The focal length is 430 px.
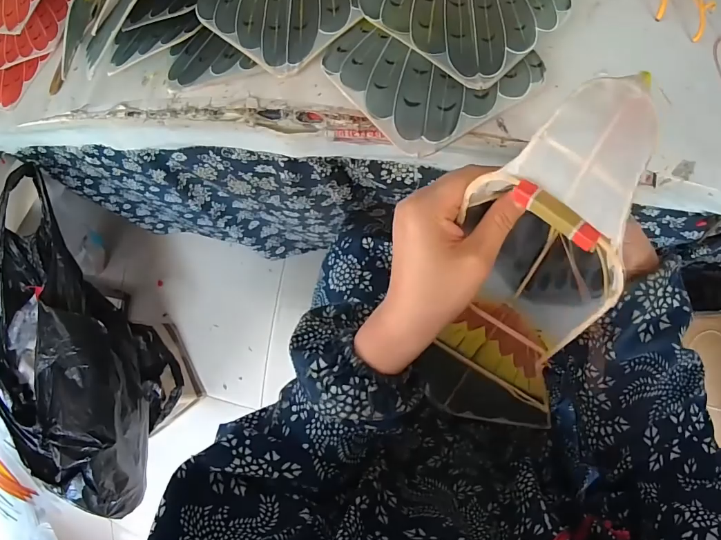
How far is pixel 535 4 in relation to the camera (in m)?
0.331

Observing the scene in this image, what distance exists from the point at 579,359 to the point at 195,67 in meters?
0.486

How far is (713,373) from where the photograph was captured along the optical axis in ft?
1.538

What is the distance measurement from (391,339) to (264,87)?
28.1 cm

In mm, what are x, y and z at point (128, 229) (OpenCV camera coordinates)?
(-895, -147, 1450)

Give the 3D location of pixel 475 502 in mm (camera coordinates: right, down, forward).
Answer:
(91, 206, 326)

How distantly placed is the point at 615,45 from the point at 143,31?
55.0 cm

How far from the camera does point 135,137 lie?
0.499 metres

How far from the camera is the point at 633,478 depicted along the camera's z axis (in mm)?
268

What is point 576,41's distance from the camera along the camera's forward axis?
347mm

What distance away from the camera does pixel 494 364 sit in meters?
0.380

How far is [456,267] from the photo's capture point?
0.817 ft

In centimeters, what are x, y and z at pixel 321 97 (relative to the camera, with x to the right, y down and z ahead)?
(-4.3, -16.1, 38.3)

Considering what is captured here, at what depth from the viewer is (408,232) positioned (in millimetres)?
254

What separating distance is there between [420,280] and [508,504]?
0.765ft

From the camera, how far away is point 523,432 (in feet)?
1.282
